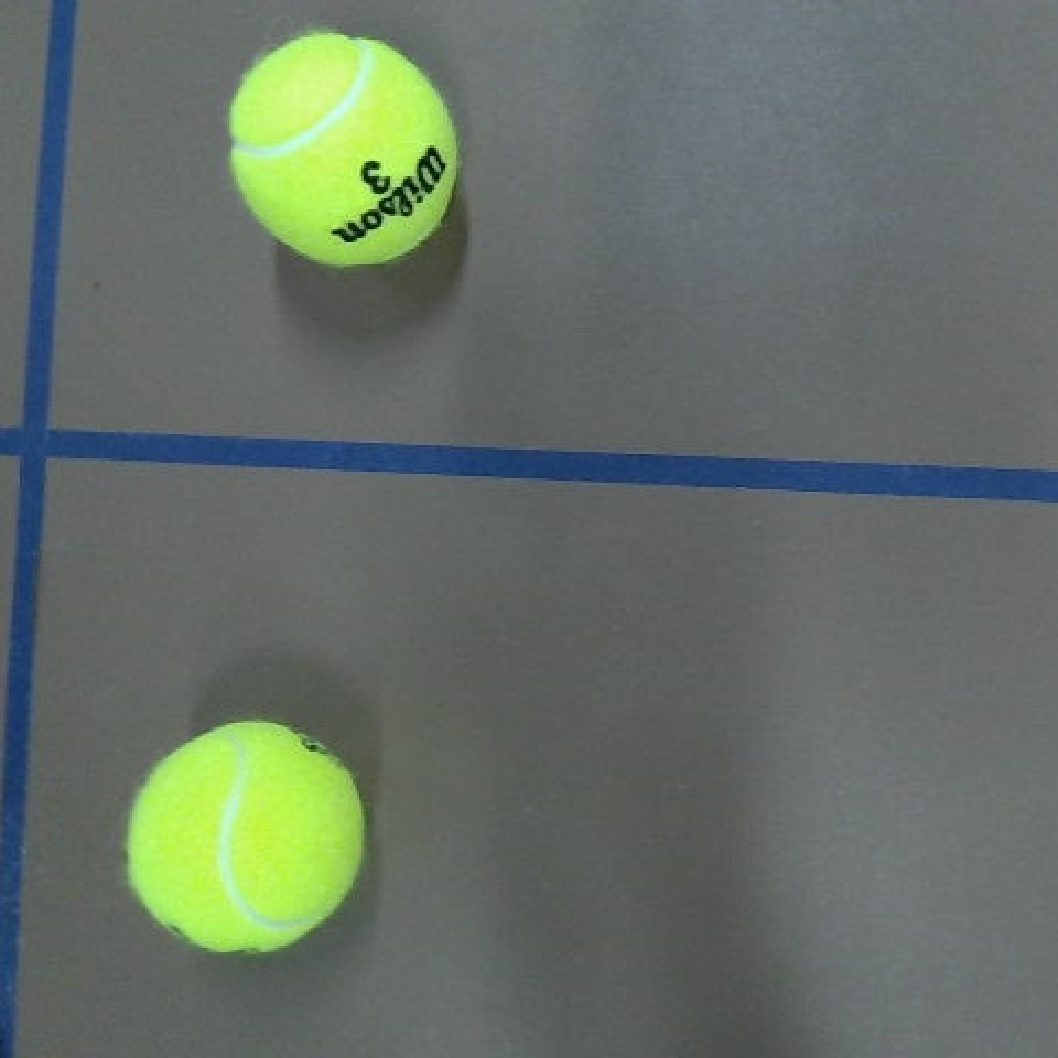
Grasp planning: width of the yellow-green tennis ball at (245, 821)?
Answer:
6.6 cm wide.
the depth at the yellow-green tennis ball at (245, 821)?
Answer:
28.4 cm or so.
